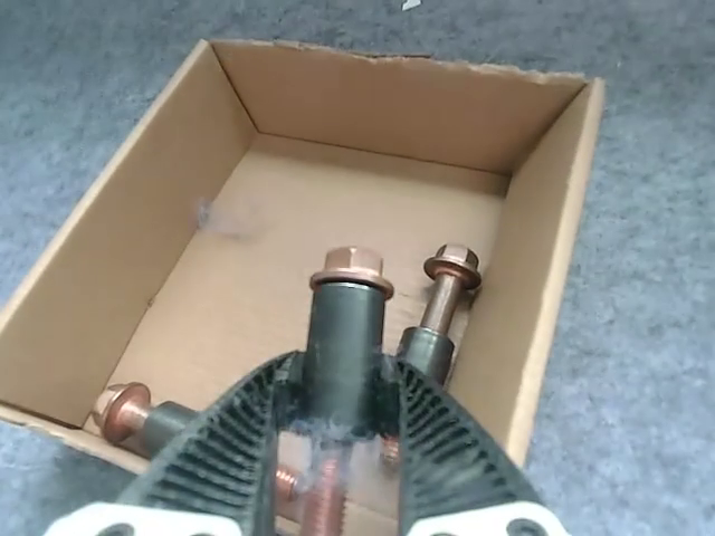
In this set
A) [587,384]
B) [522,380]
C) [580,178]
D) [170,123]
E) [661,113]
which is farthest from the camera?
[661,113]

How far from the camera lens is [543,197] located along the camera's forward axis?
15.6cm

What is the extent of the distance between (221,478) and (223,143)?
17.0 centimetres

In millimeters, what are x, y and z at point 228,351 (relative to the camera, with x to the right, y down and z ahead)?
(-53, 31, 188)

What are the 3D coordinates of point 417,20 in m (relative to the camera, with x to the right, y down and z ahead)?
(0.025, -0.132, 0.269)

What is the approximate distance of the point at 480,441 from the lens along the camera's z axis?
9.1 centimetres

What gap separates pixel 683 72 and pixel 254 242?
0.202 meters

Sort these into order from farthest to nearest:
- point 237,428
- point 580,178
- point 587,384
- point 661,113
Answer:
point 661,113 > point 587,384 > point 580,178 > point 237,428

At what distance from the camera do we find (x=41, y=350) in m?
0.161

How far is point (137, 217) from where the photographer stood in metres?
0.187

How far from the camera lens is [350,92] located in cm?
19.7

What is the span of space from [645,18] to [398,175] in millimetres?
147

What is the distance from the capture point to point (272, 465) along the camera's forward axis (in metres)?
0.091

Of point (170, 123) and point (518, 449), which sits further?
point (170, 123)

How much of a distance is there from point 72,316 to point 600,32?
0.843ft

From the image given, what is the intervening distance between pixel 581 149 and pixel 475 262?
50 millimetres

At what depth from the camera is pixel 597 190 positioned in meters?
0.199

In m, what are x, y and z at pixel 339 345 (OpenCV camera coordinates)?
(-0.007, 0.016, 0.106)

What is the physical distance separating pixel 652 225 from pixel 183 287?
18.3 centimetres

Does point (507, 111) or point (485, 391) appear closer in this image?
point (485, 391)

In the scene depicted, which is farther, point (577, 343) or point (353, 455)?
point (577, 343)

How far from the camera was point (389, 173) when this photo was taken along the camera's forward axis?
0.713 ft

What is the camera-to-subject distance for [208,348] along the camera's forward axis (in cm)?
19.0
